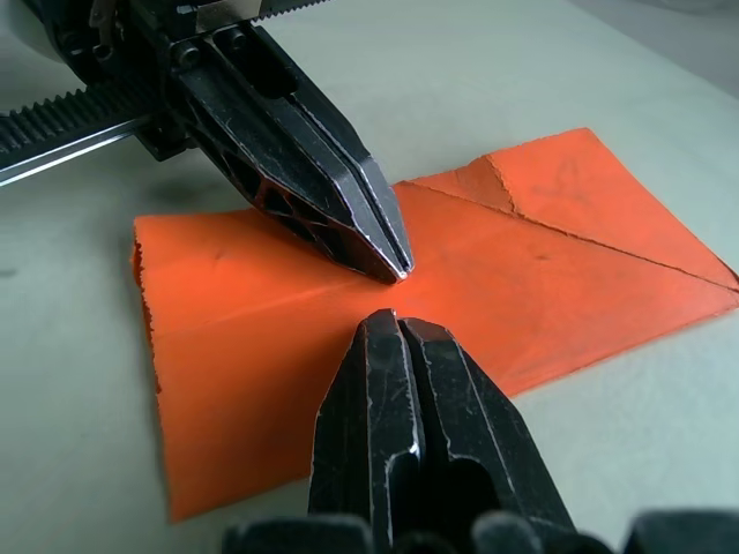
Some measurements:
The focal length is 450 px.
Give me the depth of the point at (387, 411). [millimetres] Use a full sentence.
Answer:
The point at (387, 411) sits 64 mm from the camera.
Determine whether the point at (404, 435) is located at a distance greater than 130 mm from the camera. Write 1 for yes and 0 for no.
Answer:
0
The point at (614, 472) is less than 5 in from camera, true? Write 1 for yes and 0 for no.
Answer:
1
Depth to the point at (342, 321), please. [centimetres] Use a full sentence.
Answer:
The z-distance from the camera to the point at (342, 321) is 10.7 cm.
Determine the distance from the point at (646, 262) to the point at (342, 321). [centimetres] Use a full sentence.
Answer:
The vector from the point at (646, 262) to the point at (342, 321) has a length of 9.1 cm.
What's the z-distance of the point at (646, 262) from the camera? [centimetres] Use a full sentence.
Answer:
The point at (646, 262) appears at a camera distance of 13.0 cm.
